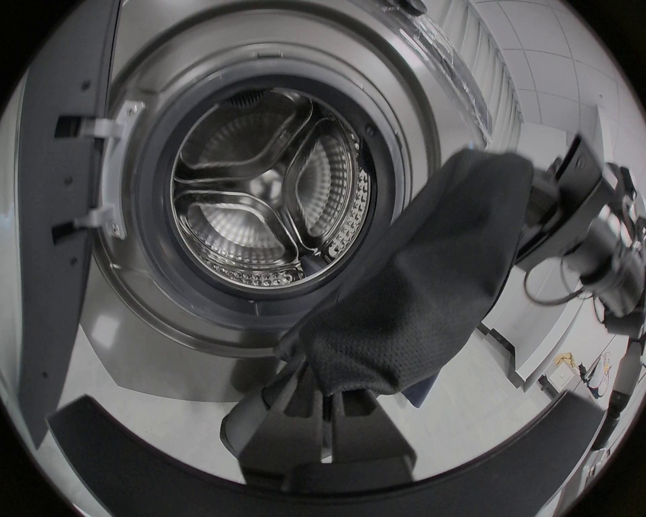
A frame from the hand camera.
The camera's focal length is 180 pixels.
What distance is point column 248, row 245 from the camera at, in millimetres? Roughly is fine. About 462mm
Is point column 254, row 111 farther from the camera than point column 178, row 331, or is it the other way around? Point column 254, row 111
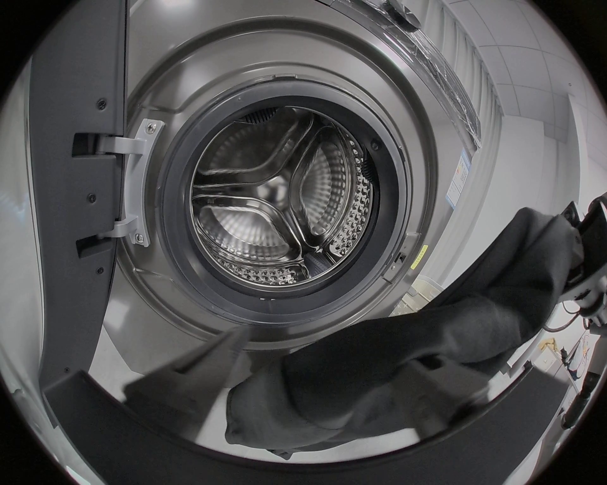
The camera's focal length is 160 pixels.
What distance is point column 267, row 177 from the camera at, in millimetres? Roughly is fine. About 397mm
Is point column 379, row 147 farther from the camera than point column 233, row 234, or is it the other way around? Point column 233, row 234
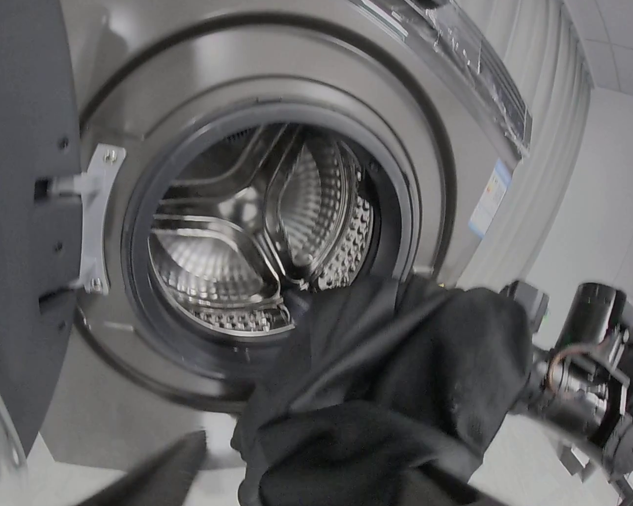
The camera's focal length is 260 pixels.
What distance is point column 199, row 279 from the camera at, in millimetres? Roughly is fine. About 507mm
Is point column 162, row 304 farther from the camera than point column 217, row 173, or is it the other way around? Point column 217, row 173
